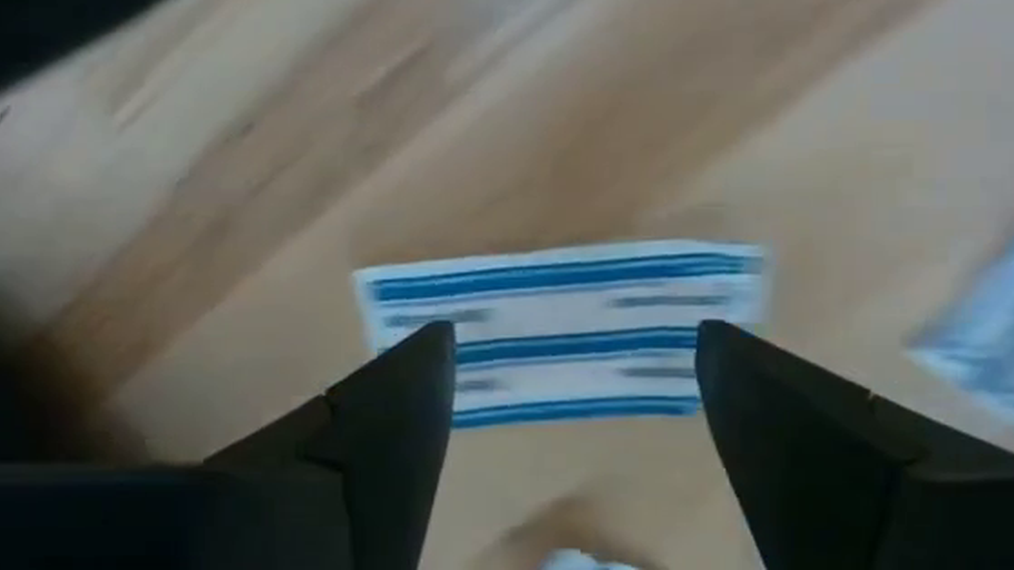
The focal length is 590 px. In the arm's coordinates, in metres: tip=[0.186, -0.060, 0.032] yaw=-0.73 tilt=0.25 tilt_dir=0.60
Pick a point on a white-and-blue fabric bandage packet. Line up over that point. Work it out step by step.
White-and-blue fabric bandage packet: at (577, 318)
Spot straight below the gripper: (564, 321)
Gap right in the image ≈ 0.002 m
Gap up in the image ≈ 0.001 m
Image right, in the arm's axes = (cos(yaw), sin(yaw)) = (cos(-0.73), sin(-0.73)) = (0.745, -0.667)
Image up, in the arm's axes = (-sin(yaw), cos(yaw)) = (0.667, 0.745)
Move = gap right × image right + gap up × image up = 0.002 × (0.745, -0.667) + 0.001 × (0.667, 0.745) = (0.002, -0.001) m
Goal = tip + move = (0.186, -0.060) + (0.002, -0.001) = (0.188, -0.061) m
Distance to move = √(0.002² + (-0.001)²) = 0.002 m
Lined up before moving (within 0.02 m)? 0.002 < 0.02, so yes
